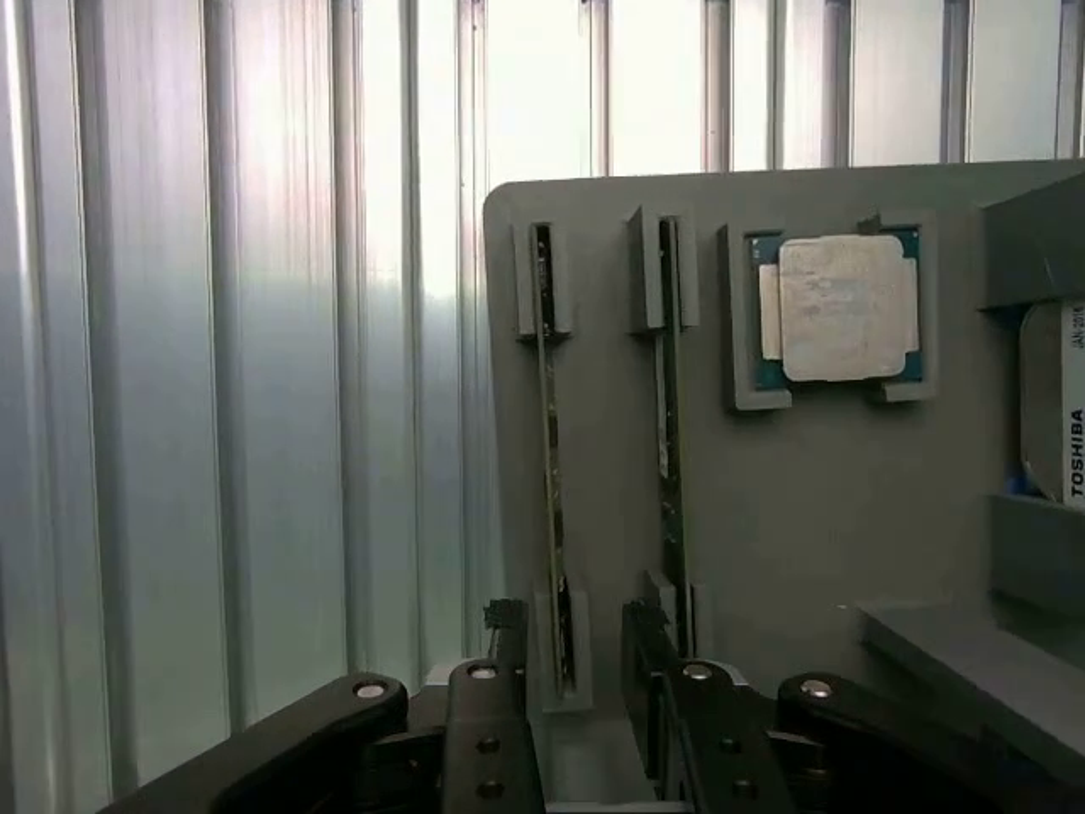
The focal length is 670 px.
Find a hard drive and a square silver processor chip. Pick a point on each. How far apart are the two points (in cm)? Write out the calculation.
Hard drive: at (1062, 399), depth ≈ 19.2 cm
Square silver processor chip: at (840, 306), depth ≈ 19.9 cm
Gap across the image ≈ 6.8 cm
Depth gap = 19.9 − 19.2 = 0.7 cm
Straight-line distance = √(gap across the image² + depth gap²) = √(6.8² + 0.7²) = 6.8 cm
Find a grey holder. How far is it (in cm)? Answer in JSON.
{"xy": [814, 524], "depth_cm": 21.5}
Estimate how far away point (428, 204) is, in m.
0.215
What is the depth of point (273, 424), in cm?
21.6
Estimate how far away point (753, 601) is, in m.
0.215
